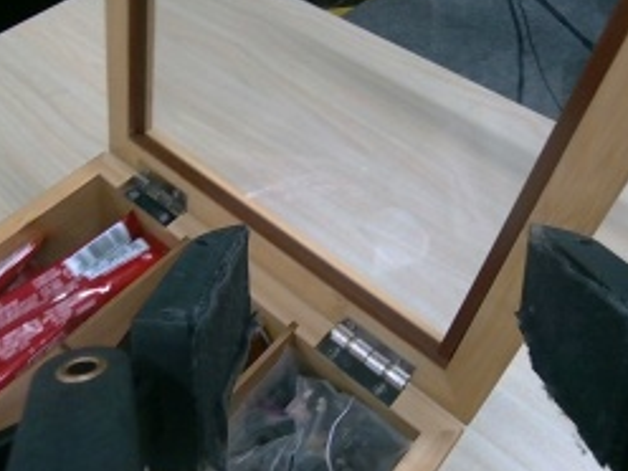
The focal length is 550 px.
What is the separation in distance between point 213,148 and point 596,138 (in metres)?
0.17

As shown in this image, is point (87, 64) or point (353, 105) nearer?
point (353, 105)

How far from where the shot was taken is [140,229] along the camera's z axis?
291 millimetres

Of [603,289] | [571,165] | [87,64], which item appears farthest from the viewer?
[87,64]

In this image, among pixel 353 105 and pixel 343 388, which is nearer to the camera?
pixel 353 105

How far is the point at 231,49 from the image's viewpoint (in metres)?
0.23

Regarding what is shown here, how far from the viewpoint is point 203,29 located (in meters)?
0.23

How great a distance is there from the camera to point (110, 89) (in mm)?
279

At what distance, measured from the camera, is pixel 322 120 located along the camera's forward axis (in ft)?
0.69

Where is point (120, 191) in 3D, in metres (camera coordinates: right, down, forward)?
(-0.099, -0.023, 0.288)

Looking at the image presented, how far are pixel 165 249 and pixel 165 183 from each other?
1.33 inches

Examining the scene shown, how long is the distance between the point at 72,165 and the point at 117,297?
188 mm

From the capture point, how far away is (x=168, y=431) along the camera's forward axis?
0.07m

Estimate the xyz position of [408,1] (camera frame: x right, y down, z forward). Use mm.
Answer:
(30, -73, 169)

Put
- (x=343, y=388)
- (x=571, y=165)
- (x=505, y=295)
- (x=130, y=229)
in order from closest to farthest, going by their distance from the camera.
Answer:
(x=571, y=165), (x=505, y=295), (x=343, y=388), (x=130, y=229)

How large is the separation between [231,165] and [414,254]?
97 mm

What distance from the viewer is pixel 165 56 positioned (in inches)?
9.85

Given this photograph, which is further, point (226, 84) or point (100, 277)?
point (100, 277)

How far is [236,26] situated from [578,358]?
18.5 cm

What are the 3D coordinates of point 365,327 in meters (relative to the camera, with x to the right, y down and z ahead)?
(0.022, 0.038, 0.226)

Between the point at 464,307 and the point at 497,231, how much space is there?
0.03 metres

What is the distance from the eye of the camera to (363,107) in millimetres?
197

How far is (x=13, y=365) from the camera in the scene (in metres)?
0.23
